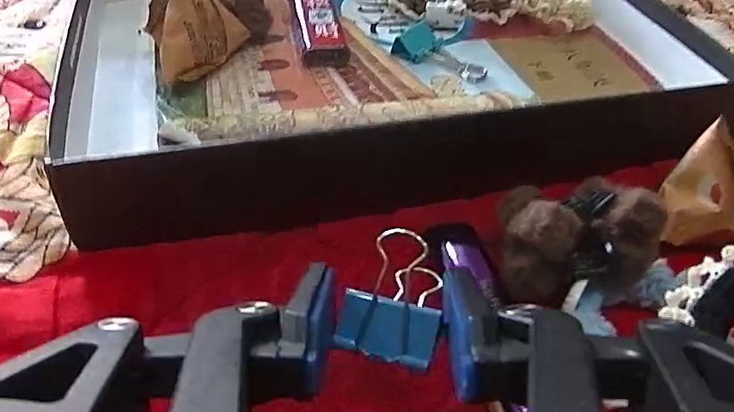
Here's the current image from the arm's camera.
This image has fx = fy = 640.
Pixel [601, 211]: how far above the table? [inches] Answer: 1.3
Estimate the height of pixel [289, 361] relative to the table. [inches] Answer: 3.1
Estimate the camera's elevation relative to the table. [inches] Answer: 6.6
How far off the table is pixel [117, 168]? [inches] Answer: 1.4
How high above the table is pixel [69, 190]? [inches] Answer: 1.2
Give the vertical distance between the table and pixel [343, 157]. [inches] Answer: 1.1
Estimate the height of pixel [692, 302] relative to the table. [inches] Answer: 1.9
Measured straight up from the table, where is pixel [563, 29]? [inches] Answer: 0.0
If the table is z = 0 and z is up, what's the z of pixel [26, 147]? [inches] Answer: 0.0
